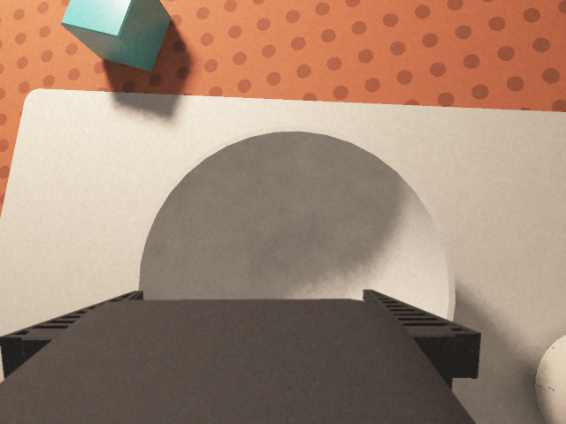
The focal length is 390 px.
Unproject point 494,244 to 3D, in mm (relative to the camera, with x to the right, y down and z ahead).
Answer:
(139, 21, 254)

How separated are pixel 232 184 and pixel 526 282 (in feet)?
0.654

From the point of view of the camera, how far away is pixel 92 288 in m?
0.293

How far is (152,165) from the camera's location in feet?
0.983

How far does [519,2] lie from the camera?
275 millimetres

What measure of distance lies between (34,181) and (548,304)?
384mm

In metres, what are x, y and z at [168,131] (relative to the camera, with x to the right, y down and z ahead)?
(-0.089, -0.063, 0.302)

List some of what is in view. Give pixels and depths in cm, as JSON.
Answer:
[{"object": "block", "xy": [119, 29], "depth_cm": 26.6}]

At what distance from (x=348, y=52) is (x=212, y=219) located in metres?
0.160

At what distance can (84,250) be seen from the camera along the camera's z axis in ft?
0.978

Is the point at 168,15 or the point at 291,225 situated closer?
the point at 291,225

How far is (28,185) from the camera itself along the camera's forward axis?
12.35 inches

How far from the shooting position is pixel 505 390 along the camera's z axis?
241mm

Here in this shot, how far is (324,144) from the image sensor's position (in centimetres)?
22.5

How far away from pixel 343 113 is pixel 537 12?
15.1 cm

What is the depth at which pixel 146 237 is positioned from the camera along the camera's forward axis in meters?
0.222

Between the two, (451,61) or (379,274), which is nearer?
(379,274)

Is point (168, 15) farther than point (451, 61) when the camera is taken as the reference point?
Yes
